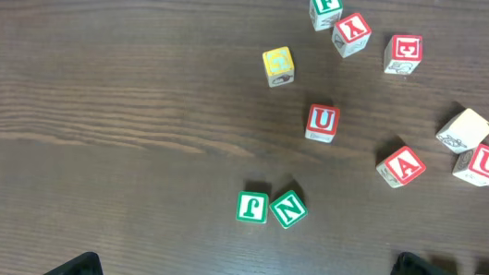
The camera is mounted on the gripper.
[request] Given a 6 cm finger opening, is the yellow block at pixel x=277, y=61 too wide? Answer yes or no.
[reply] no
[request] The green-edged block at pixel x=288, y=209 won't move. To reach it, does the yellow block at pixel x=277, y=61 go up or down in the image?
[reply] down
[request] Is the green-edged block at pixel x=288, y=209 narrow enough to fit between gripper fingers opened all the way to 1 cm? Answer yes or no.
[reply] no
